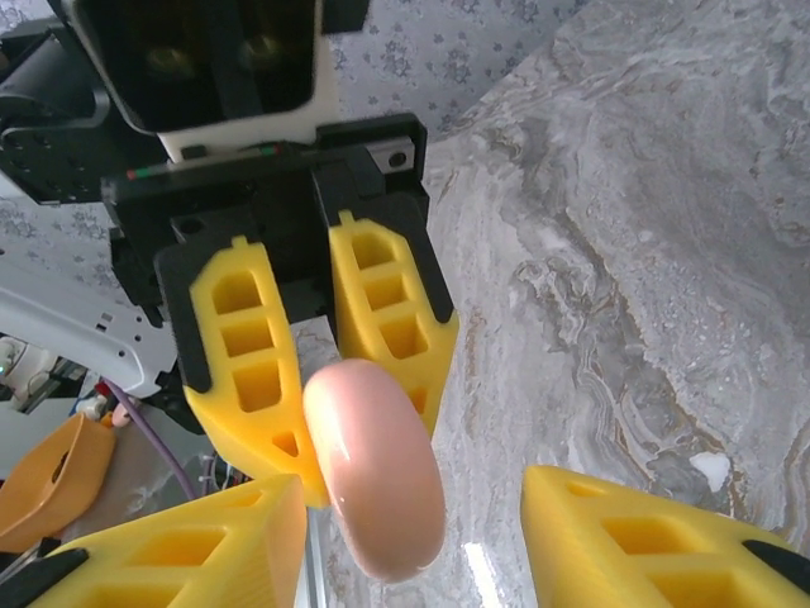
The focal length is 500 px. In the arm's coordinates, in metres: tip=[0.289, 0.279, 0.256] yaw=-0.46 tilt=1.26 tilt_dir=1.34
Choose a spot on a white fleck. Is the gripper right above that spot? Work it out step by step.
White fleck: pixel (715, 465)
Spot straight below the gripper: (412, 491)
Error right in the picture ≈ 0.041 m
Error up in the picture ≈ 0.081 m
Picture right, in the arm's axes = (cos(yaw), sin(yaw)) = (cos(-0.46), sin(-0.46)) = (0.896, -0.444)
Picture up, in the arm's axes = (-sin(yaw), cos(yaw)) = (0.444, 0.896)
Move = error right * picture right + error up * picture up = 0.041 * (0.896, -0.444) + 0.081 * (0.444, 0.896) = (0.073, 0.054) m
Target = tip + move = (0.289, 0.279) + (0.073, 0.054) = (0.362, 0.333) m
Distance to move = sqrt(0.073^2 + 0.054^2) = 0.091 m
Lined up (within 0.02 m)? 0.091 >= 0.02, so no
